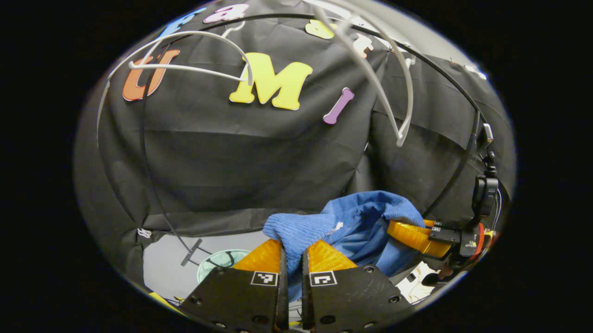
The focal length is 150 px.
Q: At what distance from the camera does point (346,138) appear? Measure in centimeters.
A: approximately 88.3 centimeters
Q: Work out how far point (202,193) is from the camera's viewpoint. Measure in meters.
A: approximately 0.718 meters
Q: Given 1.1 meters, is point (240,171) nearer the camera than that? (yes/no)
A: yes
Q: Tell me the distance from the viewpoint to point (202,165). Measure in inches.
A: approximately 24.9 inches
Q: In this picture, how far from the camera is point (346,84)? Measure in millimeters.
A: approximately 678 millimeters
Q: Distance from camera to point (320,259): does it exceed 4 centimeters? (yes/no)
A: yes
